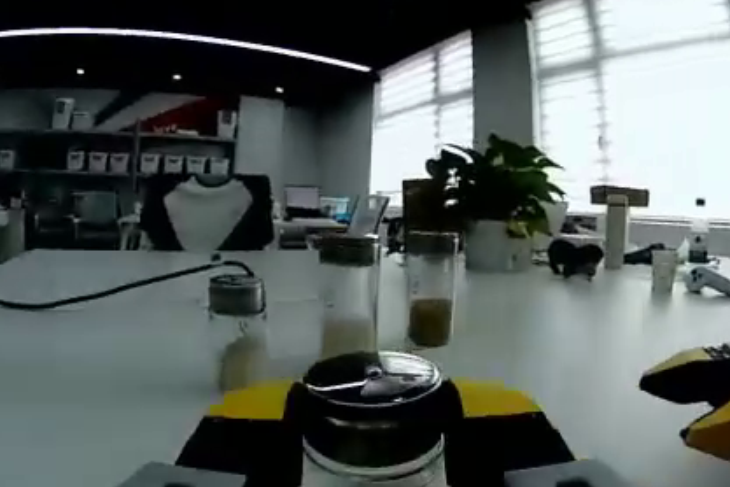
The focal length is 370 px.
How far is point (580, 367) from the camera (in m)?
0.30
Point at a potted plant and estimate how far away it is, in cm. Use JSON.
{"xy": [494, 191], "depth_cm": 94.9}
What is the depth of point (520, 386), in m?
0.28
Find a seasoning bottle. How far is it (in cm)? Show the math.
Position in the image: (431, 249)
Edge pixels: (408, 289), (454, 289)
Size in pixels = 454 - 408 = 46 px
True size ~ 4.9 cm
Depth = focal length * true size / size in pixels = 370 * 4.9 / 46 = 39.4 cm
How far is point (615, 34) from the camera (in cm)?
193.1
